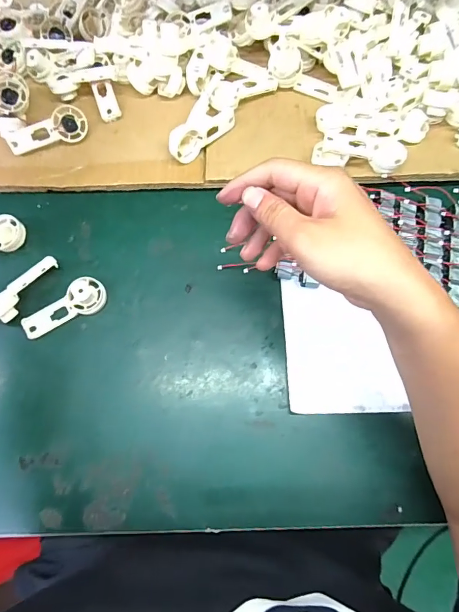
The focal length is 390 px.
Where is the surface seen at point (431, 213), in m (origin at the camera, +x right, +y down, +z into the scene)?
(0.235, -0.108, 0.458)

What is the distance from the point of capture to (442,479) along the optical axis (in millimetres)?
330

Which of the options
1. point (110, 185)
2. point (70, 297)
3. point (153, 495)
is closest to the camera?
point (153, 495)

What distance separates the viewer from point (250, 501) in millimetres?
394

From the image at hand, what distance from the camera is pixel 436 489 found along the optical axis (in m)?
0.343

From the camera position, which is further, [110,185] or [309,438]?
[110,185]

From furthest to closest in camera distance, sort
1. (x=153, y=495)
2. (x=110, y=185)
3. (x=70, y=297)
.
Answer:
1. (x=110, y=185)
2. (x=70, y=297)
3. (x=153, y=495)

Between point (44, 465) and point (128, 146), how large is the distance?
0.374 m

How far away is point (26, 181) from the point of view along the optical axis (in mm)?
468

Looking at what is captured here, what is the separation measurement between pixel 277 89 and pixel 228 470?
0.471 m

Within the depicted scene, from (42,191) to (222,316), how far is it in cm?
26.7

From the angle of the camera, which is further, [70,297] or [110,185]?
[110,185]

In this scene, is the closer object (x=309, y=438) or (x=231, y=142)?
(x=309, y=438)

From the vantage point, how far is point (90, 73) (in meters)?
0.486

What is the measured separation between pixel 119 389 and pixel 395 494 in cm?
29.8

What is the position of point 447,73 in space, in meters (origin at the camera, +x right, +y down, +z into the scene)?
(0.245, -0.262, 0.443)

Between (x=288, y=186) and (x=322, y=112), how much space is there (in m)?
0.264

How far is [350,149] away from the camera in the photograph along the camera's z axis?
44.7 centimetres

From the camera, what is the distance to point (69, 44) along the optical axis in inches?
20.26

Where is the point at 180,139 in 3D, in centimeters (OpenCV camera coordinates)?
(-5.6, -19.1, 45.1)

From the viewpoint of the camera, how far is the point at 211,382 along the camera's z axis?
0.417 metres

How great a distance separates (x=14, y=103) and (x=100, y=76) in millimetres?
108

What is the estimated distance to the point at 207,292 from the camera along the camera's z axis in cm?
44.5
